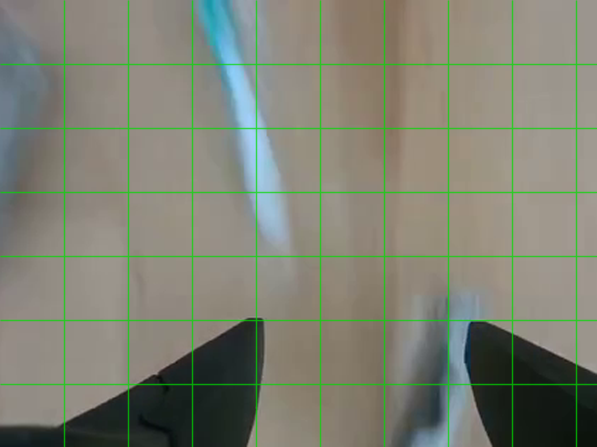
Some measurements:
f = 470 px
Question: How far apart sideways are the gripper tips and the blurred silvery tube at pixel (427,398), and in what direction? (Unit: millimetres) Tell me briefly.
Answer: 22 millimeters to the right or so.

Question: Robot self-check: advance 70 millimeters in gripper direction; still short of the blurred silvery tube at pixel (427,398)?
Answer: no

